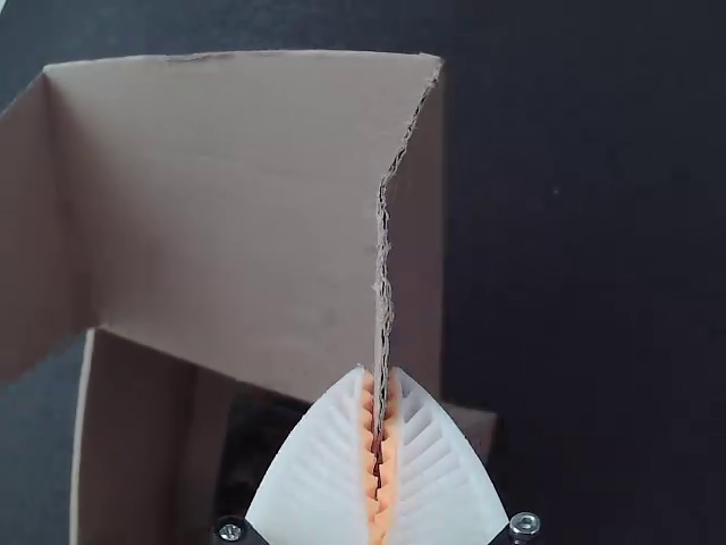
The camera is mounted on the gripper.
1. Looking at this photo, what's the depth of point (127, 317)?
9.6 inches
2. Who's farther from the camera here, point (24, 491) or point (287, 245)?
point (24, 491)
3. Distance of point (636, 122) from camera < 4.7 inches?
no
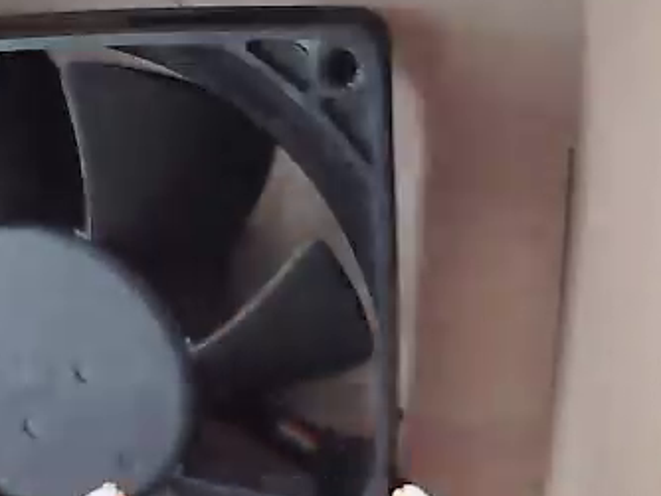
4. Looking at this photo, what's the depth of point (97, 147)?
5.5 inches
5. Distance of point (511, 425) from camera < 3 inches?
no
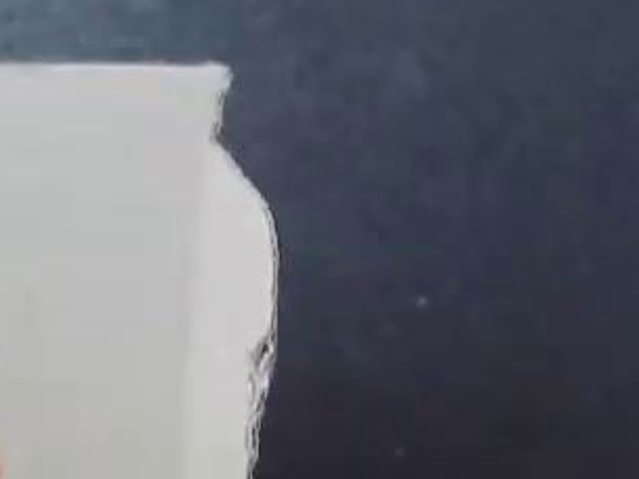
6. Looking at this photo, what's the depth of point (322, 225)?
14.1 inches
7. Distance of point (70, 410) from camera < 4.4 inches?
no
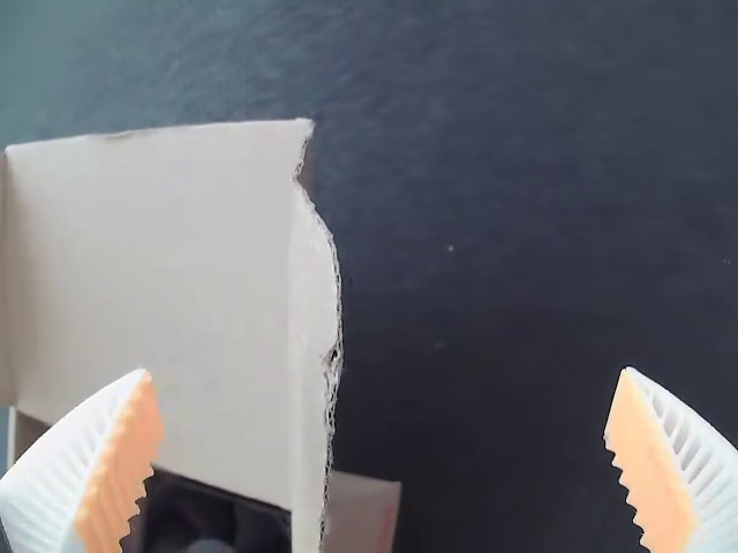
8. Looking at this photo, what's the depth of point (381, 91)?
12.8 inches
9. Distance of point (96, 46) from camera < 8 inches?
no
